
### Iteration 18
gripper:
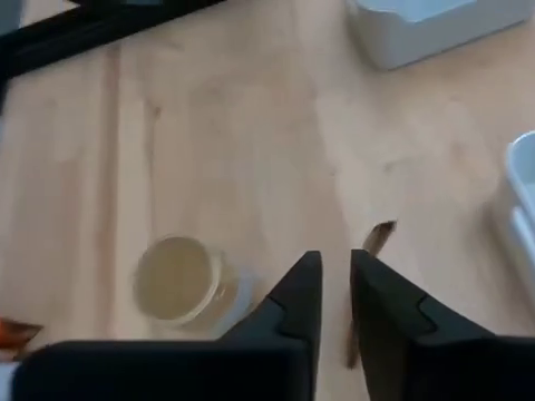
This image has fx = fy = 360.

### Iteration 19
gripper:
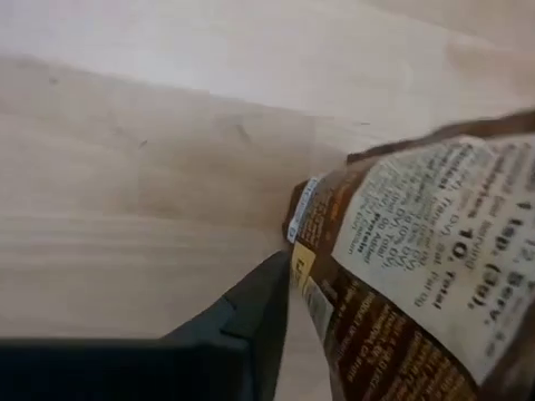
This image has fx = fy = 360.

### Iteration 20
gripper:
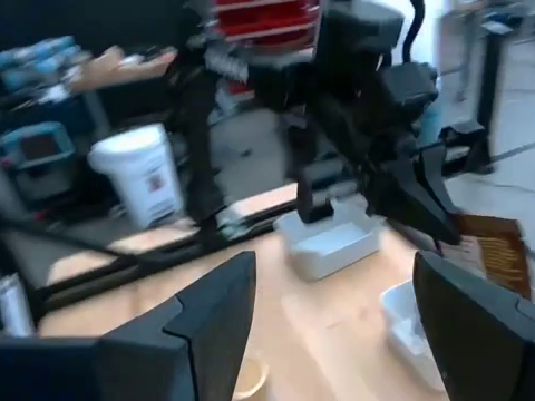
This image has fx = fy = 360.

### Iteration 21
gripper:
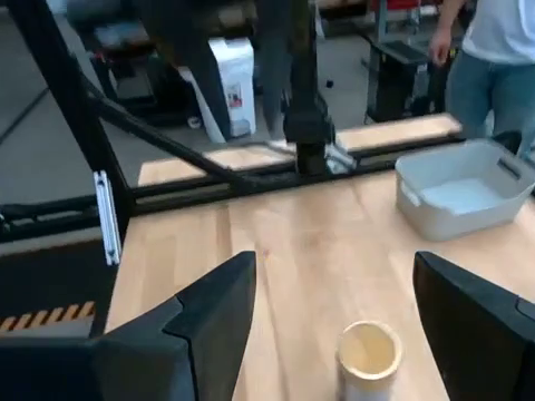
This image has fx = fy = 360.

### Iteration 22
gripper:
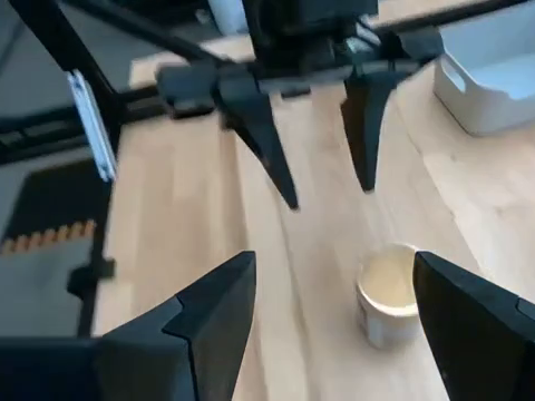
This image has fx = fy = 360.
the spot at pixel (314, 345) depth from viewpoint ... 35 centimeters.
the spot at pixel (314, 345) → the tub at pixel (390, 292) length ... 13 centimeters.
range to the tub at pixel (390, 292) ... 25 centimeters.
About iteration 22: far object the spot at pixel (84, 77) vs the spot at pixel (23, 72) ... The spot at pixel (23, 72).
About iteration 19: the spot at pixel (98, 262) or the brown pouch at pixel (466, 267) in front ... The brown pouch at pixel (466, 267).
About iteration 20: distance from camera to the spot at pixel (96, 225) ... 271 centimeters.
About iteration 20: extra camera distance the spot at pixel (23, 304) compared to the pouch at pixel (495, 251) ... 46 centimeters.
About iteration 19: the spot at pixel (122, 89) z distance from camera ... 13 centimeters.
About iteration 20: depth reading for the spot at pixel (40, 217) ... 268 centimeters.
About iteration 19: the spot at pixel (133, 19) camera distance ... 13 centimeters.
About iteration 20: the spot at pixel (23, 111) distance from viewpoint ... 243 centimeters.
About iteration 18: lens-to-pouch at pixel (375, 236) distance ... 30 centimeters.
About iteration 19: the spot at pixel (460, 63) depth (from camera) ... 15 centimeters.
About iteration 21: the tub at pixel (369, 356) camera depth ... 32 centimeters.
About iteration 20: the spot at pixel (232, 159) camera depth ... 350 centimeters.
